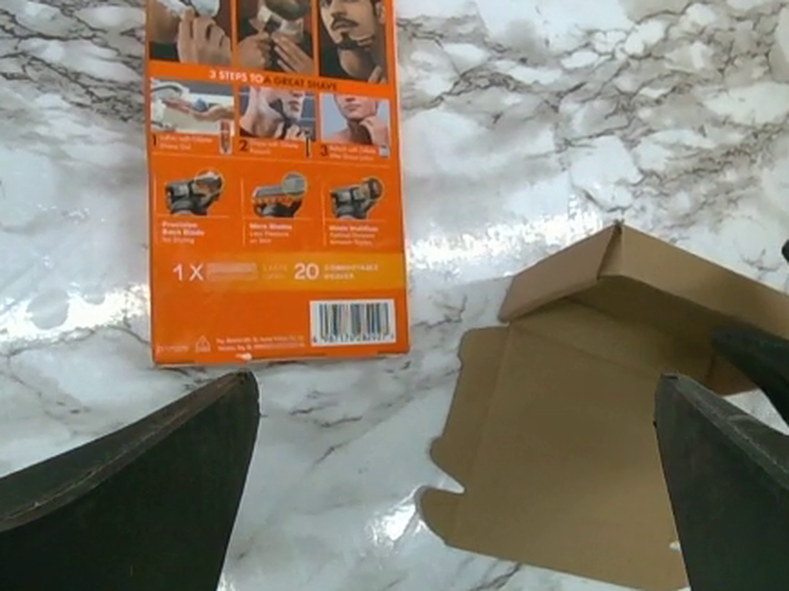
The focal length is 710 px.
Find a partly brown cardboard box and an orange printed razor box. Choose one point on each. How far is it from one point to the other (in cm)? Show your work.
Partly brown cardboard box: at (545, 445), depth ≈ 34.6 cm
Orange printed razor box: at (271, 71), depth ≈ 28.4 cm
Offset in the image plane ≈ 19.9 cm
Depth offset = 34.6 − 28.4 = 6.2 cm
Straight-line distance = √(offset in the image plane² + depth offset²) = √(19.9² + 6.2²) = 20.8 cm
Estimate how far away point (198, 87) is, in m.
0.272
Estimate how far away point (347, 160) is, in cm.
29.4
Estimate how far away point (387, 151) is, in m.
0.302
